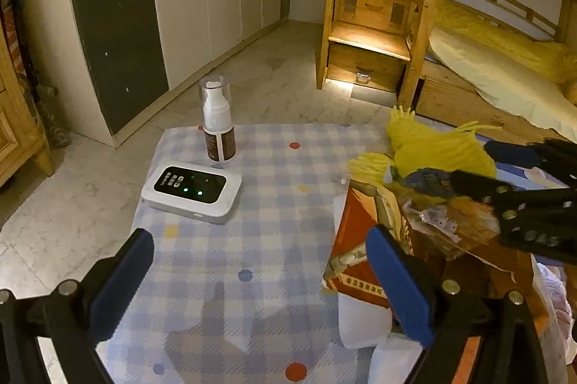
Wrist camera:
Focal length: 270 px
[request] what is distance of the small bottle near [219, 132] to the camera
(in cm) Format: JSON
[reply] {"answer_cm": 28.1}
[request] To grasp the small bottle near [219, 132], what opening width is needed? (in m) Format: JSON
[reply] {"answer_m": 0.029}
